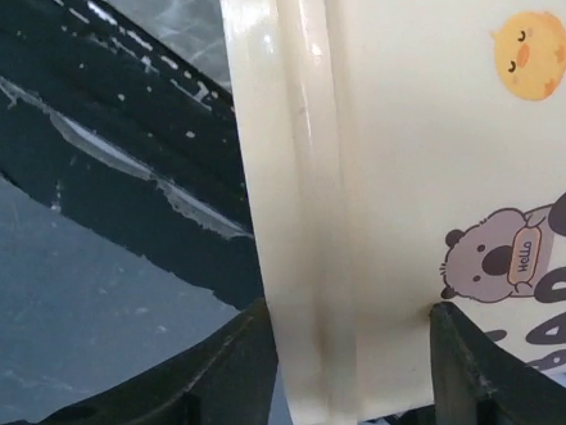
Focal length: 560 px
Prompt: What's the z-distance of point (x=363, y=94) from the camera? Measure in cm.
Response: 12.5

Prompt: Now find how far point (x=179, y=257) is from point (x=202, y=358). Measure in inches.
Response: 10.8

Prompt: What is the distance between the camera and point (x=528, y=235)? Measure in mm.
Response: 142

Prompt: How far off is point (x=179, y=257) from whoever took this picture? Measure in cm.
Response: 37.1

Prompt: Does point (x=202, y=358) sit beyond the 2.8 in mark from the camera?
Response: Yes

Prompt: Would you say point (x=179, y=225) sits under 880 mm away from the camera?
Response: Yes

